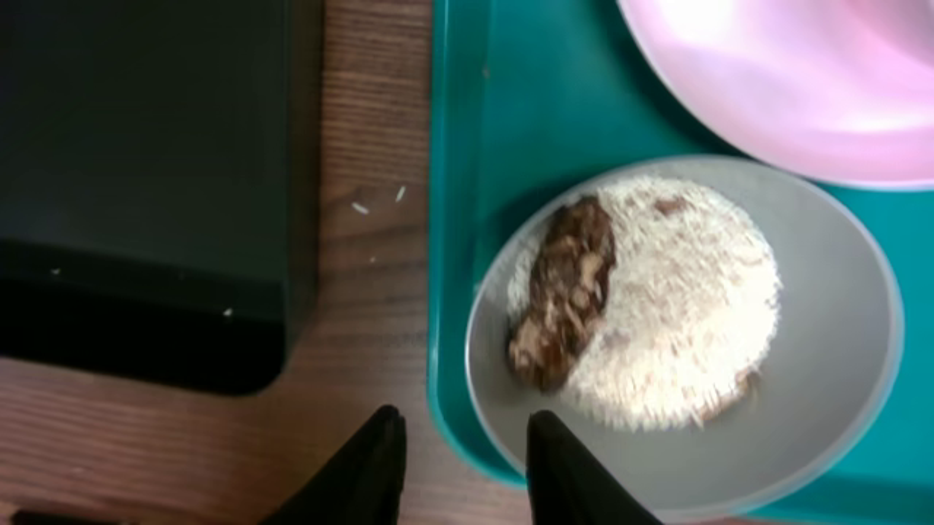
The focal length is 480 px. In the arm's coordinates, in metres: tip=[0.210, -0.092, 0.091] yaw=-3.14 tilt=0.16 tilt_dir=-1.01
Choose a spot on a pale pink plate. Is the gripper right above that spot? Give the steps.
Pale pink plate: pixel (799, 73)
Where the gripper would land: (482, 309)
Gap right in the image ≈ 0.090 m
Gap up in the image ≈ 0.073 m
Image right, in the arm's axes = (cos(yaw), sin(yaw)) = (cos(-3.14), sin(-3.14)) = (-1.000, -0.002)
Image up, in the arm's axes = (-sin(yaw), cos(yaw)) = (0.002, -1.000)
Move = gap right · image right + gap up · image up = 0.090 · (-1.000, -0.002) + 0.073 · (0.002, -1.000) = (-0.090, -0.073) m
Goal = tip + move = (0.210, -0.092) + (-0.090, -0.073) = (0.120, -0.165) m
Length of the move = √((-0.090)² + (-0.073)²) = 0.116 m
Lined up (within 0.02 m)? 0.116 ≥ 0.02, so no
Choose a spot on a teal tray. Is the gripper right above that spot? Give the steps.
Teal tray: pixel (556, 110)
Where the gripper would land: (482, 309)
Gap right in the image ≈ 0.022 m
Gap up in the image ≈ 0.061 m
Image right, in the arm's axes = (cos(yaw), sin(yaw)) = (cos(-3.14), sin(-3.14)) = (-1.000, -0.002)
Image up, in the arm's axes = (-sin(yaw), cos(yaw)) = (0.002, -1.000)
Move = gap right · image right + gap up · image up = 0.022 · (-1.000, -0.002) + 0.061 · (0.002, -1.000) = (-0.022, -0.061) m
Goal = tip + move = (0.210, -0.092) + (-0.022, -0.061) = (0.188, -0.153) m
Length of the move = √((-0.022)² + (-0.061)²) = 0.065 m
Lined up (within 0.02 m)? 0.065 ≥ 0.02, so no
